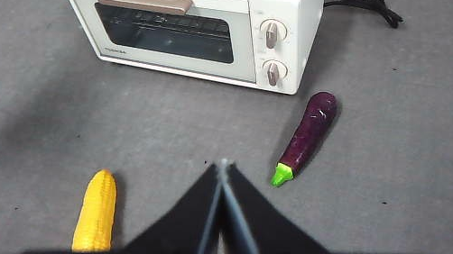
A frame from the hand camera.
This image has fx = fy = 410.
To bring the bumpy yellow corn cob at (93, 234) over to the purple eggplant at (319, 113), does the robot need to move it down or up in the image?
Answer: up
To place the bumpy yellow corn cob at (93, 234) at the purple eggplant at (319, 113), which direction across the image would it travel, left or right?
Answer: right
Is a finger opening of 0.02m wide enough for the purple eggplant at (319, 113)? Answer yes or no.
Answer: no
